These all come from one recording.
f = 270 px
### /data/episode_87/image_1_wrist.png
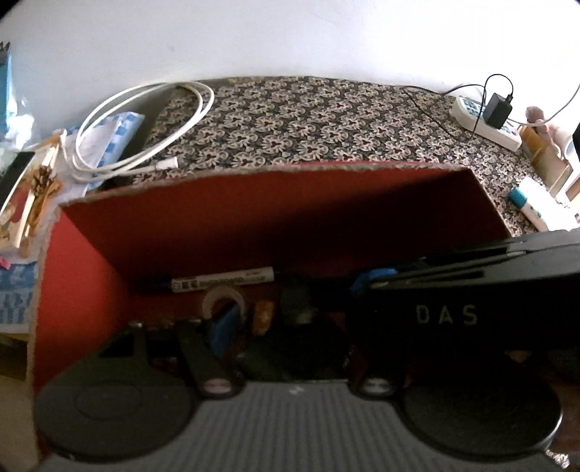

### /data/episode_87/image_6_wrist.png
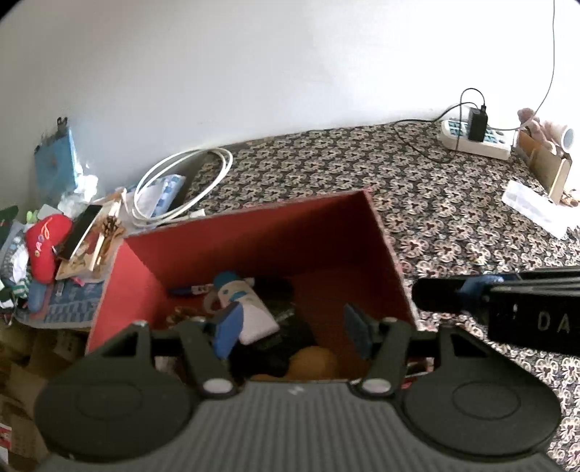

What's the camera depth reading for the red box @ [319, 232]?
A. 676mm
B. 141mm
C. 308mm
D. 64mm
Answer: C.
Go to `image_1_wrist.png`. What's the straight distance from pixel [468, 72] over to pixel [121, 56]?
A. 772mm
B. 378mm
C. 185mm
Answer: A.
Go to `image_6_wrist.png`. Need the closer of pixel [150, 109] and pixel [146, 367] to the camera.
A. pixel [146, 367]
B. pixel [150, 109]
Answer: A.
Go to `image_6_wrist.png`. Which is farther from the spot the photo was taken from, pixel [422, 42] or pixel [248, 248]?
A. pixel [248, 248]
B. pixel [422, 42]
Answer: B.
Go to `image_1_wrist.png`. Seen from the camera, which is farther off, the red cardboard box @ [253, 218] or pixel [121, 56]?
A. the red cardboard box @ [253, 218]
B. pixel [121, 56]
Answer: B.
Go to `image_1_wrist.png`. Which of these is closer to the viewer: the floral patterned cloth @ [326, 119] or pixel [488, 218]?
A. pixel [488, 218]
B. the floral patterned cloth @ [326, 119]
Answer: A.
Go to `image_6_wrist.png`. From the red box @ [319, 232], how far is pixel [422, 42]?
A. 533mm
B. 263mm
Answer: A.
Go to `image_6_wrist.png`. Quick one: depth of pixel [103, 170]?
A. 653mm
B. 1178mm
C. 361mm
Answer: A.
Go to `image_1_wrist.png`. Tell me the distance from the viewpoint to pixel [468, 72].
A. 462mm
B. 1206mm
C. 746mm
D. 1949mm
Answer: A.
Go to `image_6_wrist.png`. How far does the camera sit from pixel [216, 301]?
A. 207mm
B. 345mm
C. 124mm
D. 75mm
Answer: B.
